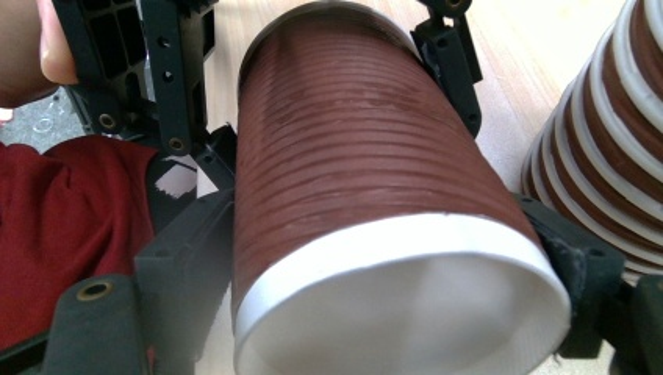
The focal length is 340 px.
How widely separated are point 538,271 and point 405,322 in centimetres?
2.4

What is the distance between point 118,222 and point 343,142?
256mm

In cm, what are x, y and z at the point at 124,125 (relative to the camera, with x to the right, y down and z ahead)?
(-6.7, -2.0, 10.9)

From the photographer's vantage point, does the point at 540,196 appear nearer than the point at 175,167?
Yes

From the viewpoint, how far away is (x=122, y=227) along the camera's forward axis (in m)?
0.255

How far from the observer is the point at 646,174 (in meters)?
0.096

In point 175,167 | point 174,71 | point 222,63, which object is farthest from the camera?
point 175,167

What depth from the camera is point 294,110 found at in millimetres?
73

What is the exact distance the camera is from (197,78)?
0.356 ft

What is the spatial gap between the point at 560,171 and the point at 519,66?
95 millimetres

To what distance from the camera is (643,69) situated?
87 millimetres

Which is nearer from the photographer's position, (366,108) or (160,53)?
(366,108)

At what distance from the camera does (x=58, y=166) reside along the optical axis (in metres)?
0.274

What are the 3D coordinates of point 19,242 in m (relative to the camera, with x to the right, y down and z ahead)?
(-0.204, 0.037, 0.221)

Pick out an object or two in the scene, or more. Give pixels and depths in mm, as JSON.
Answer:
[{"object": "red garment", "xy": [71, 235], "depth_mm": 238}]

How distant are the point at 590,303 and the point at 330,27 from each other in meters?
0.087

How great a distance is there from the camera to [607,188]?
0.111 meters

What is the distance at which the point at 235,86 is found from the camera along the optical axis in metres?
0.235
